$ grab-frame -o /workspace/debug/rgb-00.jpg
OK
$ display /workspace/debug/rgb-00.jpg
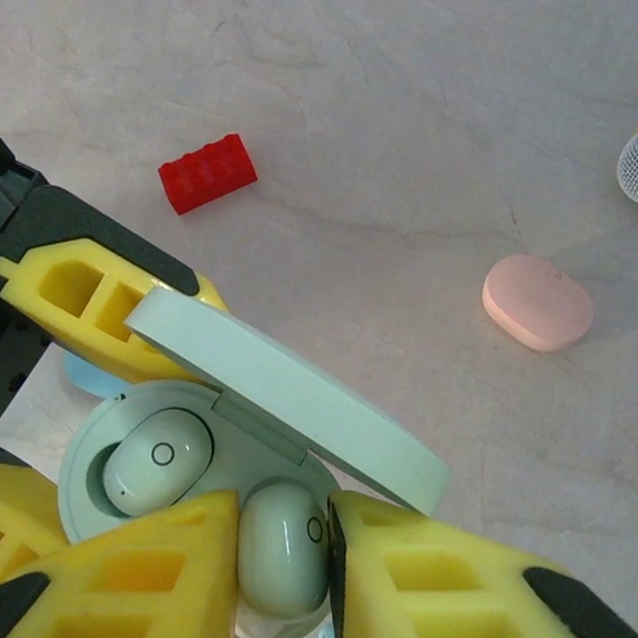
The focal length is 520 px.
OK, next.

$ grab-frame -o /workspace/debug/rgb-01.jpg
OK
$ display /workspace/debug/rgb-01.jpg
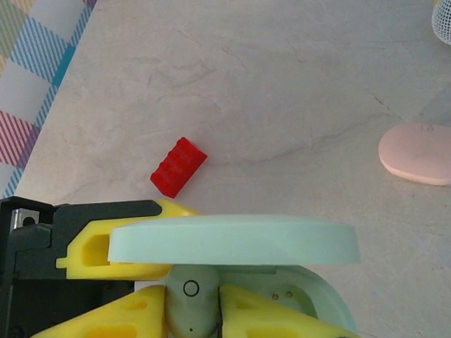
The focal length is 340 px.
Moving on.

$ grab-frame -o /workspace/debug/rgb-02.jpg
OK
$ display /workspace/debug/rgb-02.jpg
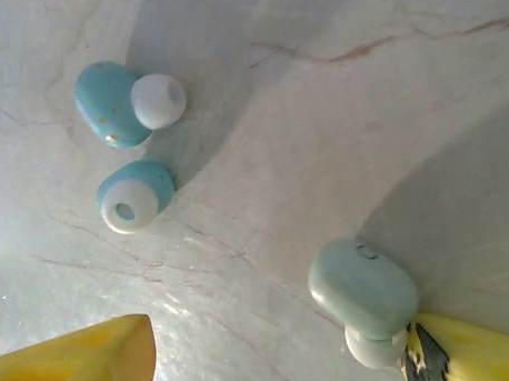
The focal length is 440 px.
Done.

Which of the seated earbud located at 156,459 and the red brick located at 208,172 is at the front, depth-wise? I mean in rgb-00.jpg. The seated earbud is closer to the camera.
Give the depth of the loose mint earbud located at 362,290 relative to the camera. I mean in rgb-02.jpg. I'd estimate 8.5 cm.
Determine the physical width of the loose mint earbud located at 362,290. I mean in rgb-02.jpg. 1.7 cm, roughly.
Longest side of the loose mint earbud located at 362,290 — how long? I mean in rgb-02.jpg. Approximately 2.6 cm.
